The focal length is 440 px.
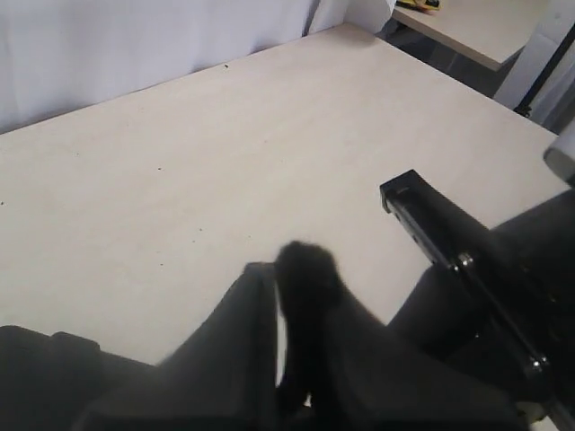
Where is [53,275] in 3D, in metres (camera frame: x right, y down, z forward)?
(-0.181, 0.062, 0.348)

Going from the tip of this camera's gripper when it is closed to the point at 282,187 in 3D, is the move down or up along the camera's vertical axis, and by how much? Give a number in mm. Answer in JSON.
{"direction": "up", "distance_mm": 41}

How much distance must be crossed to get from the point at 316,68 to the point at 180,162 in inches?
14.62

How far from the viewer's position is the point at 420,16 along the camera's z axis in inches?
48.75

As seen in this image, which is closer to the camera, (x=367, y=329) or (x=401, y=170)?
(x=367, y=329)

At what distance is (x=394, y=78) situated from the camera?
820 millimetres

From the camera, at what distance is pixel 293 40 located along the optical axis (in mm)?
822

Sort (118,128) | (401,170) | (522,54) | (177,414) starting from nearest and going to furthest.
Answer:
(177,414) → (118,128) → (401,170) → (522,54)

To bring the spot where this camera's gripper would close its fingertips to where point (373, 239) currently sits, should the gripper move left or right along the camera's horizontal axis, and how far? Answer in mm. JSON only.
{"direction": "right", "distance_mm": 93}

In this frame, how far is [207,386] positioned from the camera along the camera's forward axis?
2.40 inches

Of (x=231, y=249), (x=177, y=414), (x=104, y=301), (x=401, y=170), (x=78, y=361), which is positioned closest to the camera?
(x=177, y=414)

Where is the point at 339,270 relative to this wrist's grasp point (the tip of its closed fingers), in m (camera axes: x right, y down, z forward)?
(0.051, 0.042, 0.314)

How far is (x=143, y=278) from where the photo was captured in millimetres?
367

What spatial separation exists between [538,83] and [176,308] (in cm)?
99.3

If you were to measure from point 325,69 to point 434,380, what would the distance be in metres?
0.750

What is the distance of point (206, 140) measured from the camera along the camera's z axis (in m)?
0.527

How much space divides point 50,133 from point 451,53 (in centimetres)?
118.0

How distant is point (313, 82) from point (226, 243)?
39.2 centimetres

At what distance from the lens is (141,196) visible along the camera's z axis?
434mm

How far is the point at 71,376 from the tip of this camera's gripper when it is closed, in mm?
179

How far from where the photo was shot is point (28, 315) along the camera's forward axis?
0.320 m

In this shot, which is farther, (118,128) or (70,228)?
(118,128)

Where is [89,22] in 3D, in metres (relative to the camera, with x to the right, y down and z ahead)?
(-0.196, -0.172, 0.446)

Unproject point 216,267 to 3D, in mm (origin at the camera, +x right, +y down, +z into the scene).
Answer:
(-62, 64, 396)

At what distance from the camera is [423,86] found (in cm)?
82.8

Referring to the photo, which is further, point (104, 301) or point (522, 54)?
point (522, 54)

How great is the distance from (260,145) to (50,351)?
13.82 inches
